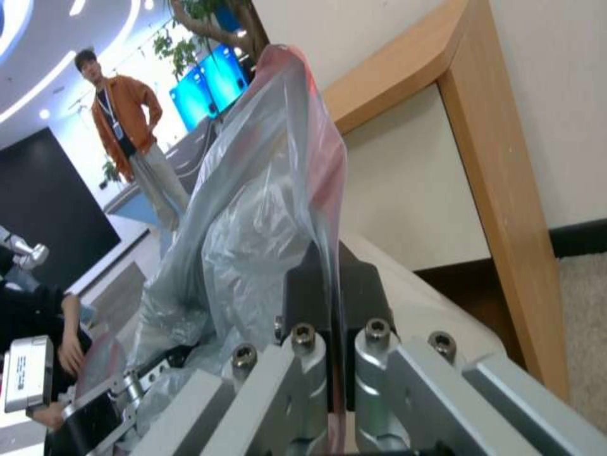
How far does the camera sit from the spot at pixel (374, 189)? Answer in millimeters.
355mm

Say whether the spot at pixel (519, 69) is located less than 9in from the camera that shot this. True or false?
false

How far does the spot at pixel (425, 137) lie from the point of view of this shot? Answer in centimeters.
29.4cm

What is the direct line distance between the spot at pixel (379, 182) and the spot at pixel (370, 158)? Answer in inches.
1.0in

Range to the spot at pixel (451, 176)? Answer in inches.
11.8in

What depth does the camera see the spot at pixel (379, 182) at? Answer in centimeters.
34.6cm

